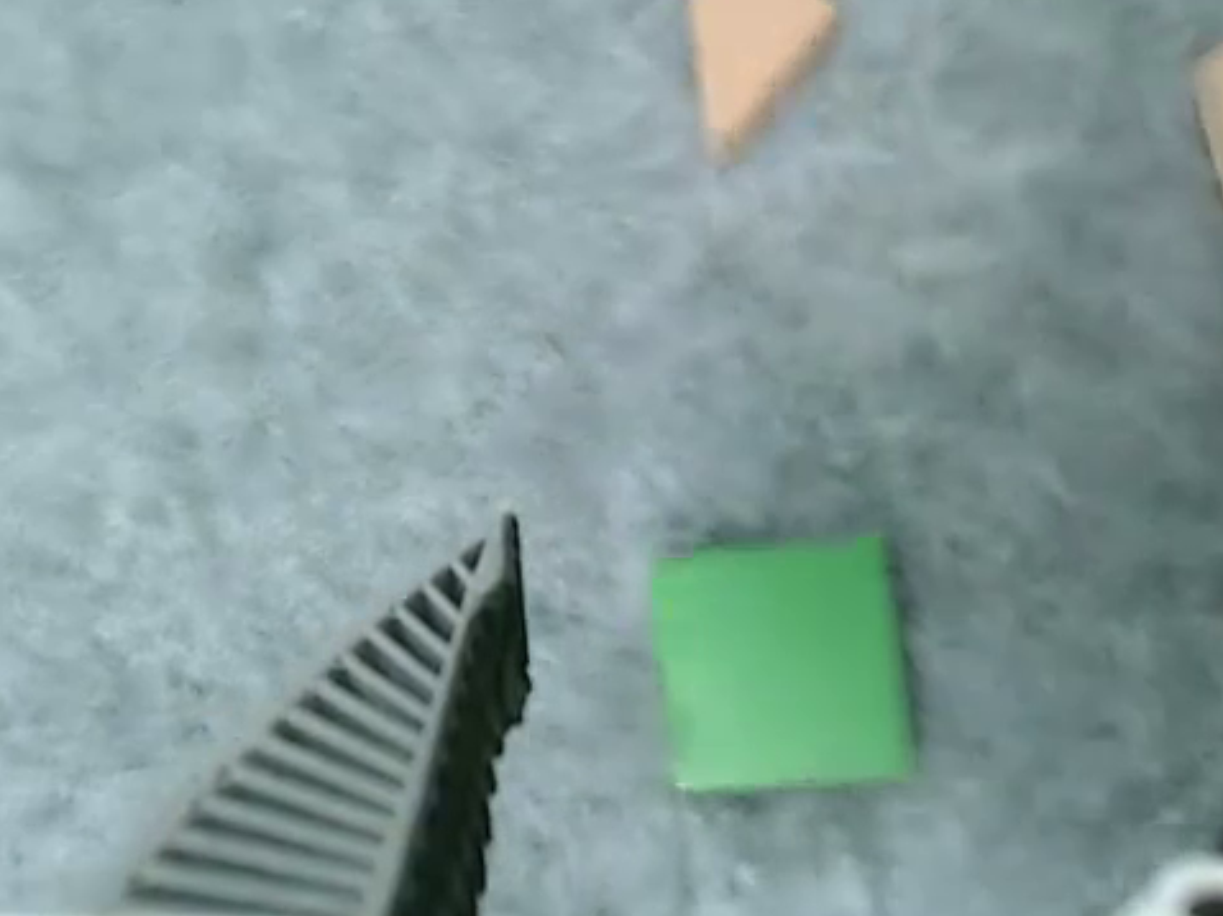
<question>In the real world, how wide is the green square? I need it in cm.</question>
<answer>Approx. 3.4 centimeters</answer>
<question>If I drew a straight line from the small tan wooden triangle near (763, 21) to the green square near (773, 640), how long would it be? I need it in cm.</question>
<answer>Approx. 9.8 centimeters</answer>
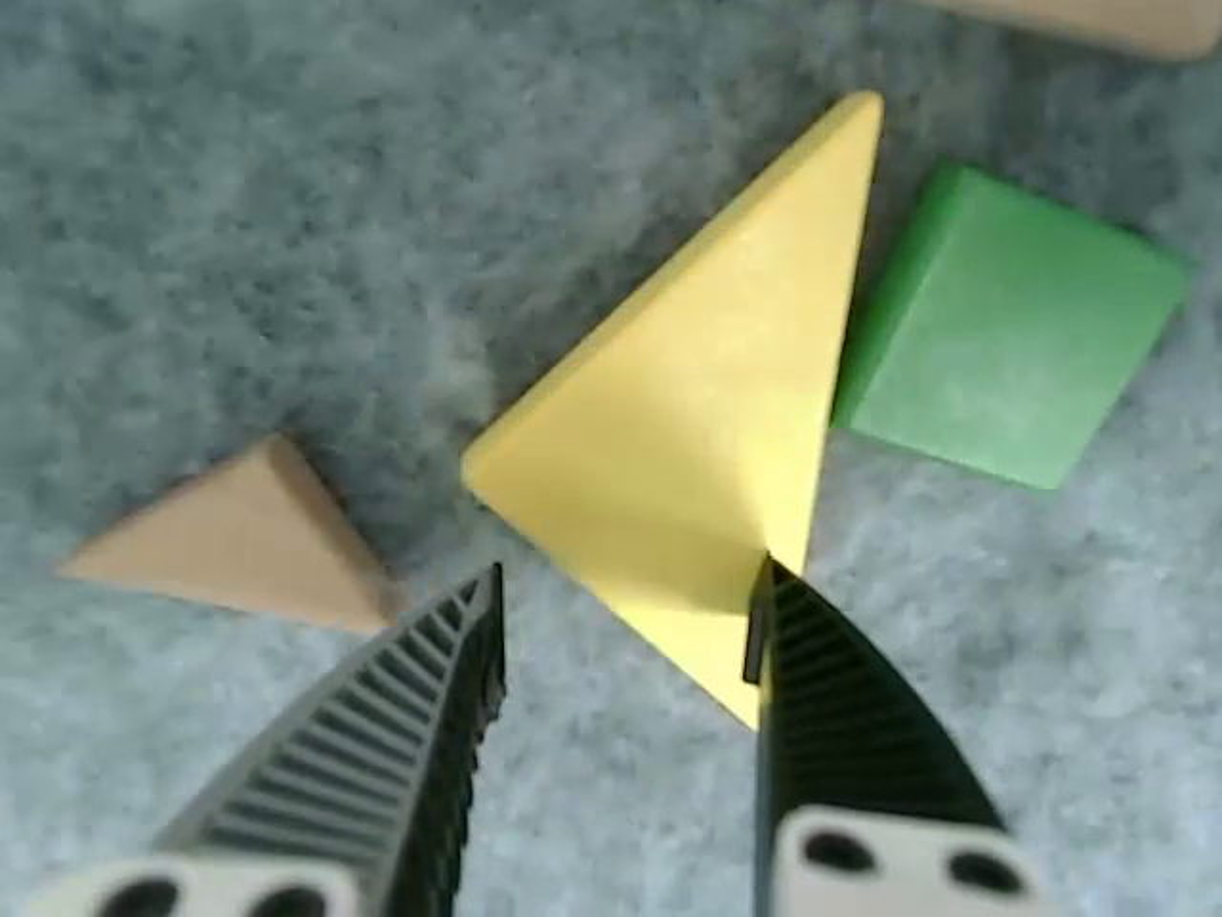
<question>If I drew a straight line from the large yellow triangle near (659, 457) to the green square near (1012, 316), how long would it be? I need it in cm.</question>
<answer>Approx. 5.3 centimeters</answer>
